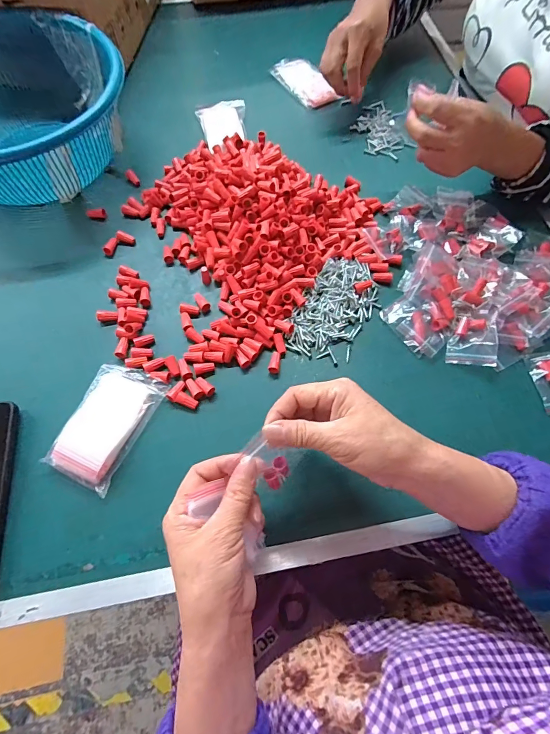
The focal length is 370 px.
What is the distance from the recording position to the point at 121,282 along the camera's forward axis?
1.399 feet

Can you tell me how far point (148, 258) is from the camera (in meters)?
0.457

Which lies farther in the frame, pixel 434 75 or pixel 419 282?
pixel 434 75

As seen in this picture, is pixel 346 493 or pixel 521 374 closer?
pixel 346 493

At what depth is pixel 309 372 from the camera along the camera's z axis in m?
0.398

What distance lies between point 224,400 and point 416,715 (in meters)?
0.287

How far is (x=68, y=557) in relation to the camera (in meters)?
0.322

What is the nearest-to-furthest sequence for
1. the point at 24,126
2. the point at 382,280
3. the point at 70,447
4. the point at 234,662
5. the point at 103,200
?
the point at 234,662
the point at 70,447
the point at 382,280
the point at 103,200
the point at 24,126

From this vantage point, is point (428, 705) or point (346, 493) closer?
point (428, 705)

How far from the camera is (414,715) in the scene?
25.3 cm

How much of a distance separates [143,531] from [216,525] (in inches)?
4.90

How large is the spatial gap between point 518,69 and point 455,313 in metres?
0.386

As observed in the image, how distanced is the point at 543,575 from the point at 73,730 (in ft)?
3.975

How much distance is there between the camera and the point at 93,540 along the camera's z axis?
0.328 m

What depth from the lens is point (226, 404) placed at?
1.264 ft

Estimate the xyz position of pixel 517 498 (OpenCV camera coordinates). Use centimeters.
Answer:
(17.2, 9.3, 26.0)

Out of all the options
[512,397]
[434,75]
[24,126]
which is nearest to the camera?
[512,397]

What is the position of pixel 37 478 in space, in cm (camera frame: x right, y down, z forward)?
(-22.2, 10.4, 34.2)

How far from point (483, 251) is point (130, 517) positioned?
498mm

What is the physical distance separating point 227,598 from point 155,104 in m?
0.701

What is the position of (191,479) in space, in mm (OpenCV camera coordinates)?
(-66, 88, 286)

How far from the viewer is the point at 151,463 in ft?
1.189

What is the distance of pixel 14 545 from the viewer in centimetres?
32.4
